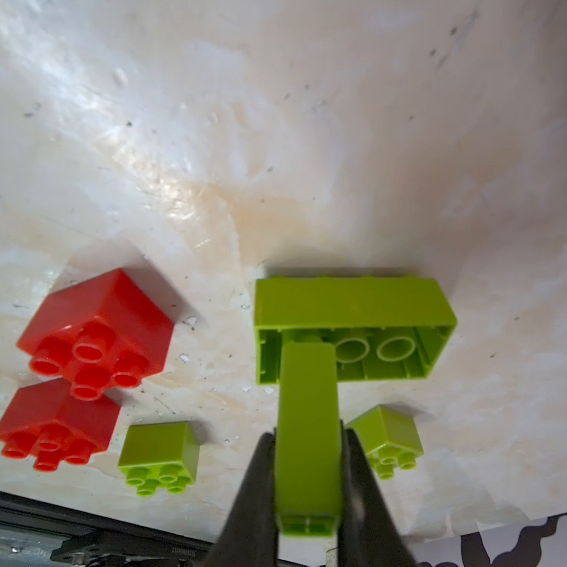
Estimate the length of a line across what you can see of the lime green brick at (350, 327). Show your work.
True size ≈ 6.2 cm
Opposite edges: (255, 331), (455, 324)
Apparent size = √((455 − 255)² + (331 − 324)²) = 200 px
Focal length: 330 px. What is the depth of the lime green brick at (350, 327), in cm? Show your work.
Distance = focal length × true size ÷ apparent size = 330 × 6.2 ÷ 200 = 10.2 cm
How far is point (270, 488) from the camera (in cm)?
7.3
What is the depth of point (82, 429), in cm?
14.0
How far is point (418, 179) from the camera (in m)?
0.097
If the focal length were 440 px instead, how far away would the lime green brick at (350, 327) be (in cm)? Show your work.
Distance = focal length × true size ÷ apparent size = 440 × 6.2 ÷ 200 = 13.6 cm
